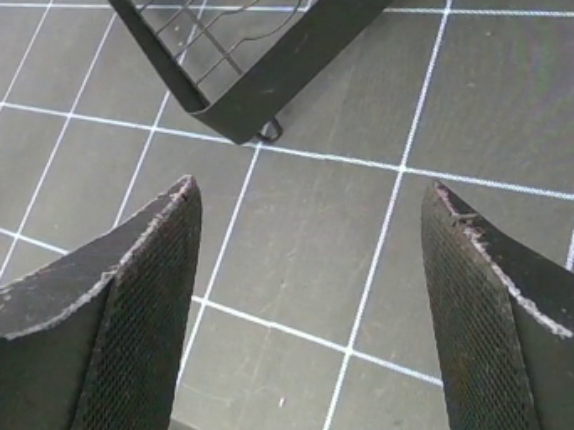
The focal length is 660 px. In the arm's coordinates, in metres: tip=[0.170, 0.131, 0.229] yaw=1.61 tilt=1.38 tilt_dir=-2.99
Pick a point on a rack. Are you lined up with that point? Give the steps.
Rack: pixel (242, 34)
Where the gripper would land if it went straight down: (533, 337)
Gap right in the image ≈ -0.184 m
Gap up in the image ≈ 0.233 m
Image right, in the arm's axes = (cos(yaw), sin(yaw)) = (cos(1.61), sin(1.61)) = (-0.039, 0.999)
Image up, in the arm's axes = (-sin(yaw), cos(yaw)) = (-0.999, -0.039)
Move = gap right * image right + gap up * image up = -0.184 * (-0.039, 0.999) + 0.233 * (-0.999, -0.039) = (-0.226, -0.193) m
Target = tip + move = (0.170, 0.131) + (-0.226, -0.193) = (-0.056, -0.062) m
Length of the move = sqrt((-0.226)^2 + (-0.193)^2) = 0.297 m
Lined up (within 0.02 m)? 0.297 >= 0.02, so no
